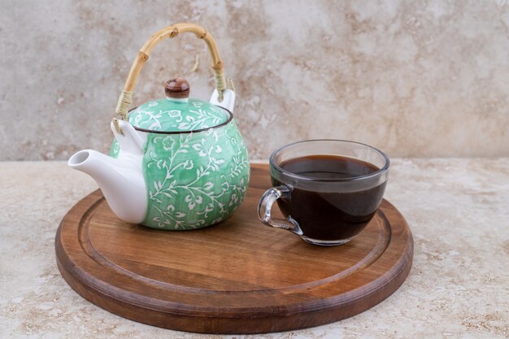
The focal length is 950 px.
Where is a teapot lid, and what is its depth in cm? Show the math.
Position in the image: (177, 111)
Edge pixels: (128, 114), (228, 110)
Span in pixels = √((228 - 128)² + (114 - 110)²) = 100 px
True span ≈ 8.6 cm
Distance = focal length × true span / span in pixels = 950 × 8.6 / 100 = 81.7 cm
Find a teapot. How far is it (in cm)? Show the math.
Position in the image: (173, 150)
Edge pixels: (155, 227), (199, 27)
Span in pixels = √((199 - 155)² + (227 - 27)²) = 205 px
True span ≈ 17.3 cm
Distance = focal length × true span / span in pixels = 950 × 17.3 / 205 = 80.2 cm
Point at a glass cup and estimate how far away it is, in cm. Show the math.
Position in the image: (324, 189)
Edge pixels: (258, 206), (388, 172)
Span in pixels = √((388 - 258)² + (206 - 172)²) = 134 px
True span ≈ 11.0 cm
Distance = focal length × true span / span in pixels = 950 × 11.0 / 134 = 78.0 cm
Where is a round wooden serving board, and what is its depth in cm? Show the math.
Position in the image: (228, 270)
Edge pixels: (58, 262), (406, 275)
Span in pixels = √((406 - 58)² + (275 - 262)²) = 348 px
True span ≈ 27.9 cm
Distance = focal length × true span / span in pixels = 950 × 27.9 / 348 = 76.2 cm
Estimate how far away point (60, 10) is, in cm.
105.9
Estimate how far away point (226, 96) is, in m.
0.890
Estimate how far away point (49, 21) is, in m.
1.063
